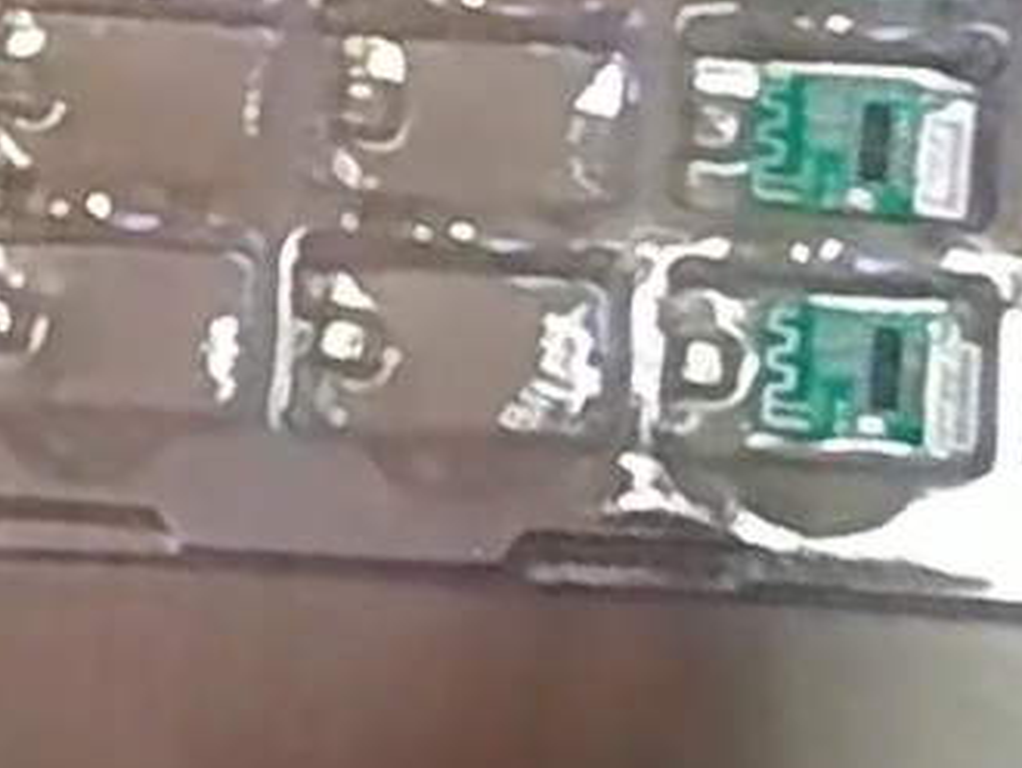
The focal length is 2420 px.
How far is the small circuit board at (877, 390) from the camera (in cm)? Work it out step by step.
Edge pixels: (748, 380), (981, 380)
Real span ≈ 2.9 cm
Apparent span = 981 − 748 = 233 px
Distance from the camera = focal length × real span ÷ apparent span = 2420 × 2.9 ÷ 233 = 30.1 cm
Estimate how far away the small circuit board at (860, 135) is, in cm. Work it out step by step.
Edge pixels: (746, 139), (975, 153)
Real span ≈ 2.9 cm
Apparent span = √((975 − 746)² + (153 − 139)²) = 229 px
Distance from the camera = focal length × real span ÷ apparent span = 2420 × 2.9 ÷ 229 = 30.6 cm
